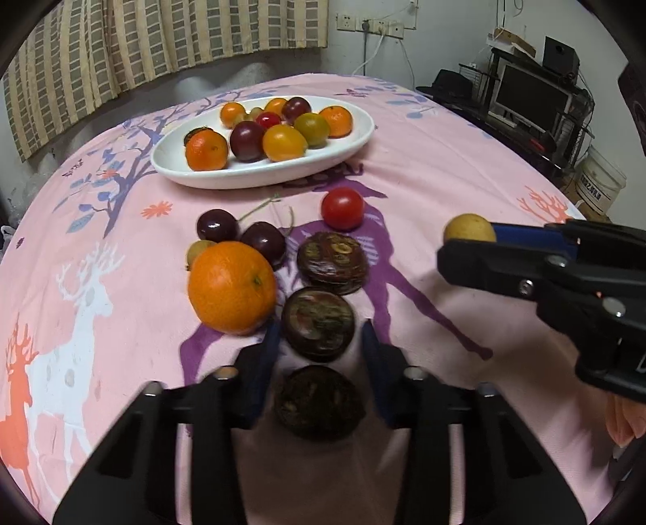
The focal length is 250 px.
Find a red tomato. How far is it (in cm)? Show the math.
Location: (342, 208)
Edge pixels: (320, 206), (364, 212)
Span in the image = √((364 - 320)² + (212 - 206)²) = 44 px
Physical span ≈ 3.0 cm
Depth = focal length × physical span / span in the image = 250 × 3.0 / 44 = 17.0 cm
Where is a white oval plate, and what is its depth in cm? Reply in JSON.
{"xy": [259, 173], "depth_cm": 17.0}
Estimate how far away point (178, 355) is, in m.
0.114
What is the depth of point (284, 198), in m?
0.197
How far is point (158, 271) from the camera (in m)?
0.148
